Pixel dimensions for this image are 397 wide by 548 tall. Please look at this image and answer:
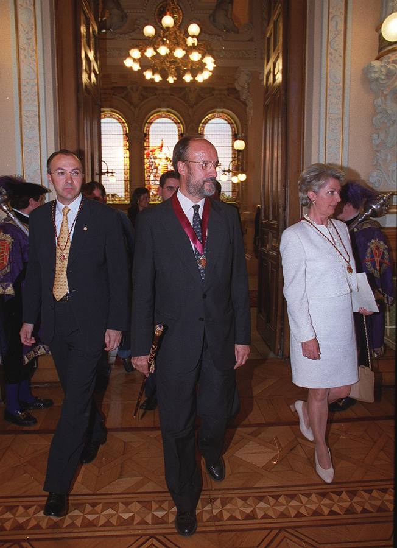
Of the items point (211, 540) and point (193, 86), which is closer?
point (211, 540)

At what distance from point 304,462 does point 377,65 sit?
11.3 ft

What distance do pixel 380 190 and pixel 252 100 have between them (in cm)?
783

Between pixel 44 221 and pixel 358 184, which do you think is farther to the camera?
pixel 358 184

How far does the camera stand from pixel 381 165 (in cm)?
439

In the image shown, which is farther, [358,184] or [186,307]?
[358,184]

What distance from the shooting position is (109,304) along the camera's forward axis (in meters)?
2.66

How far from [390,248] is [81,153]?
3.00m

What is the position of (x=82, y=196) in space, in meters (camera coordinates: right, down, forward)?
(-0.66, -0.44, 2.69)

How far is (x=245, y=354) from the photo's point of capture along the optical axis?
2.54 meters

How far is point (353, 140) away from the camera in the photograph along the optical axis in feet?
14.7

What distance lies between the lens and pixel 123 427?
3.53 meters

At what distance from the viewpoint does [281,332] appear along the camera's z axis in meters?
5.00

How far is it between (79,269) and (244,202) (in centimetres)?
1161

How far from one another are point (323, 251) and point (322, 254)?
0.02 metres

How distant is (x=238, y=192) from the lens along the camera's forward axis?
14.5m

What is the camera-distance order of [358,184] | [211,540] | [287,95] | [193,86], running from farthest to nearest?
[193,86]
[287,95]
[358,184]
[211,540]

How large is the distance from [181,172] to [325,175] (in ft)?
2.82

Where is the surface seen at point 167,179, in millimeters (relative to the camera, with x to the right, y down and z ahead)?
(-261, -805, 4016)

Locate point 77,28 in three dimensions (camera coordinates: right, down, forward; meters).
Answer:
(-1.16, -2.35, 4.52)

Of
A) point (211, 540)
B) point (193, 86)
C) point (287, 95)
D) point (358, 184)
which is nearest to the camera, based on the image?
point (211, 540)

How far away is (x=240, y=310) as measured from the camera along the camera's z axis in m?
2.54

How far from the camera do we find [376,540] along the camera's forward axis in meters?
2.29
